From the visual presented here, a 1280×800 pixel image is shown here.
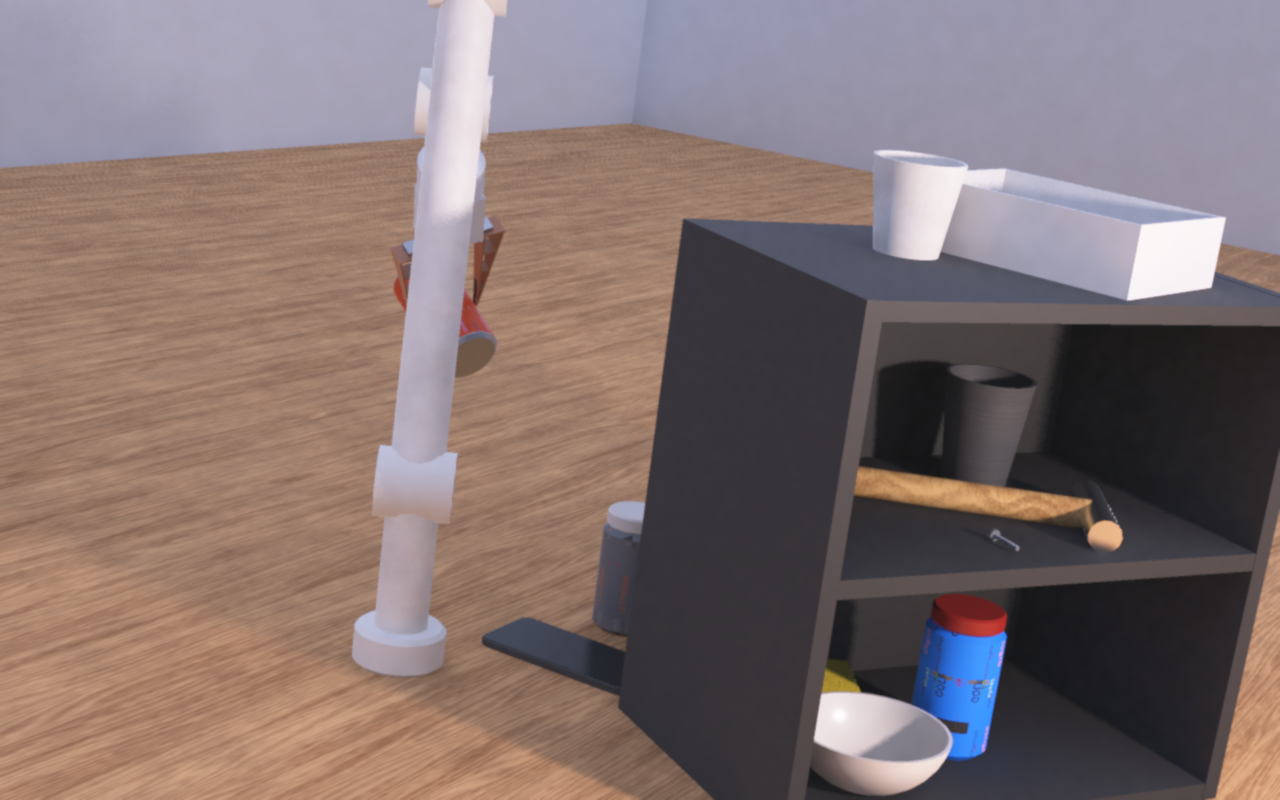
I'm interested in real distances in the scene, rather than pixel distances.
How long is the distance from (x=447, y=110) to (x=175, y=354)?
1070 mm

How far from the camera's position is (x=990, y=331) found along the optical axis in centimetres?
174.3

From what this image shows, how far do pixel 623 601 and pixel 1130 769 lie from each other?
0.481 m

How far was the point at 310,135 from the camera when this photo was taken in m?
4.474

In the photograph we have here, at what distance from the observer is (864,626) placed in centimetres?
177.6

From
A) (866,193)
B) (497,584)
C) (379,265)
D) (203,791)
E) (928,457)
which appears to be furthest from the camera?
(866,193)

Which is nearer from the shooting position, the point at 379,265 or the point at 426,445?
the point at 426,445

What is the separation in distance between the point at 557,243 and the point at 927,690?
2.195 metres

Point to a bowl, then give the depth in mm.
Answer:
(876, 739), 1606 mm

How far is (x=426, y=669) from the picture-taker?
5.528ft

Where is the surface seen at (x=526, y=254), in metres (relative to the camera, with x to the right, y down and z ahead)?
(-0.208, -0.267, 3.564)

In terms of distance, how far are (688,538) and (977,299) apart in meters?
0.323

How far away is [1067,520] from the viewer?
158.0cm

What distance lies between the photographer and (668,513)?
1.593 meters

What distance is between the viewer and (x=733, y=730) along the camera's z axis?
1.503 meters

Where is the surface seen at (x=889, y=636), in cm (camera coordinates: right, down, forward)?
(23.0, 21.8, 179.3)

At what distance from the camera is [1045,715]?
1.741 metres

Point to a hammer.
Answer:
(999,502)

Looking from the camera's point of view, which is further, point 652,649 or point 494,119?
point 494,119
